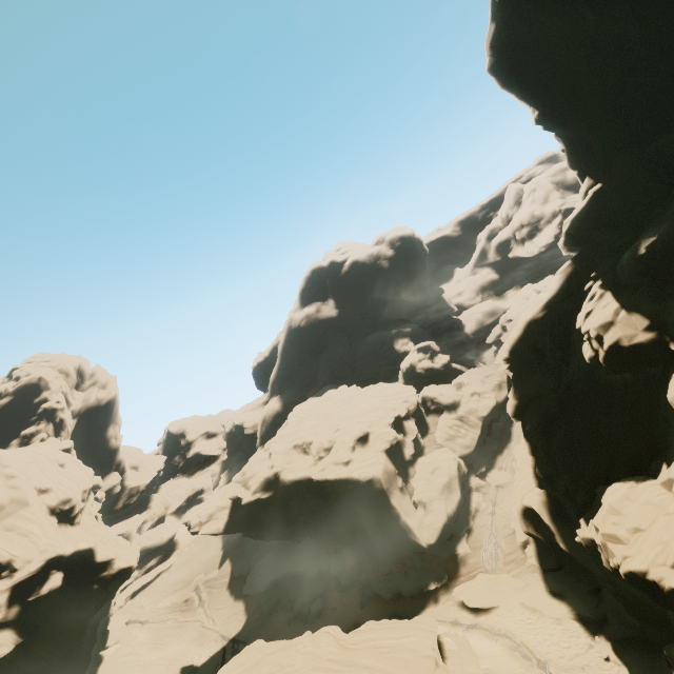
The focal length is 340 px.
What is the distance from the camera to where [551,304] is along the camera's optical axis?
851 inches

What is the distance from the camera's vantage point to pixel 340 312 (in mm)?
78312

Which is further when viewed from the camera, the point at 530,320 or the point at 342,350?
the point at 342,350

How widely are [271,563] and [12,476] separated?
116 feet

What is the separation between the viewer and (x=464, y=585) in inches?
1171

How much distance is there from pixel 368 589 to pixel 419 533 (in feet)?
27.7

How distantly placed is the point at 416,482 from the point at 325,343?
43.4 metres

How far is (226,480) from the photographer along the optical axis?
7619 cm

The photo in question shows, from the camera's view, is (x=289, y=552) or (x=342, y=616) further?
(x=289, y=552)

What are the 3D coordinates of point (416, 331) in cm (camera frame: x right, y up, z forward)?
(1604, 117, 6800)

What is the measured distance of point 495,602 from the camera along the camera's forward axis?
26.9 metres

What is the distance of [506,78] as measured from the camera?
65.7 ft

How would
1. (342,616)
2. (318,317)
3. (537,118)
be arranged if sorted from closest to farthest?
(537,118), (342,616), (318,317)

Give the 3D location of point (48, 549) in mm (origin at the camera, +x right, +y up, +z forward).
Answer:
(-30395, -22393, 35562)

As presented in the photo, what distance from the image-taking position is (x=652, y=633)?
1914 centimetres

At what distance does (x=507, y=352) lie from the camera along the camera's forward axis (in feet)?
81.8

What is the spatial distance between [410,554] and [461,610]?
22.9 ft

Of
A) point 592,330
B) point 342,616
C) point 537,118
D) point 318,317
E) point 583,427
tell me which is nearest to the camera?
point 592,330

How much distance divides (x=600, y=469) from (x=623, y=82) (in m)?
20.1

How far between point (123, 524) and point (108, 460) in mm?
15046

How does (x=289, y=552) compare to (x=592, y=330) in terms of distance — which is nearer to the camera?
(x=592, y=330)

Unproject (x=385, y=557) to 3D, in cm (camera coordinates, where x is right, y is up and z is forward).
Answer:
(494, -2224, 3397)

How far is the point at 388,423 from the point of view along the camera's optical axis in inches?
1738
